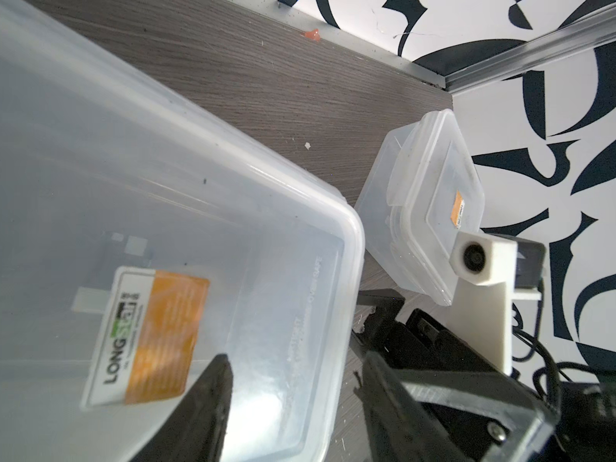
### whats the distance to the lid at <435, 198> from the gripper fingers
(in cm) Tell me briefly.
I'd put it at 25.7 cm.

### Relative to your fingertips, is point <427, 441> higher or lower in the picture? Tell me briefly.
In the picture, point <427, 441> appears lower than the fingertips.

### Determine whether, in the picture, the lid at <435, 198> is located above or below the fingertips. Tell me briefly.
In the picture, the lid at <435, 198> is above the fingertips.

